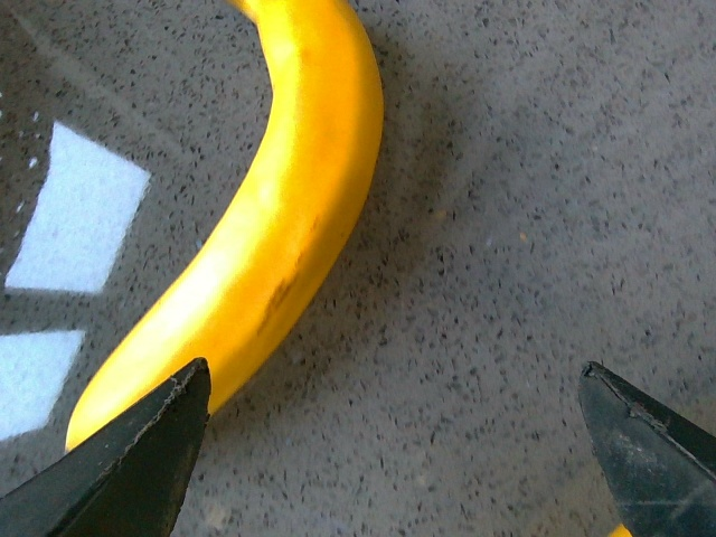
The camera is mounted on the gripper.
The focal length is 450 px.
Which is nearer in depth, the point at 694,113 or the point at 590,411?

Going with the point at 590,411.

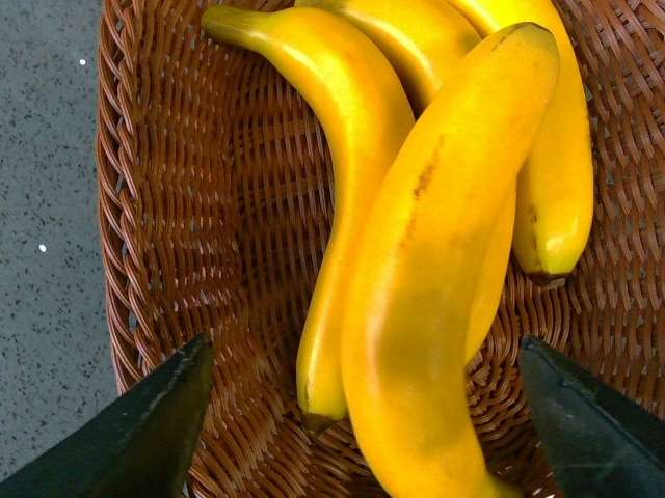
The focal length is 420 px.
Which is nearer in depth, the point at 12,204 or the point at 373,299?

Going with the point at 373,299.

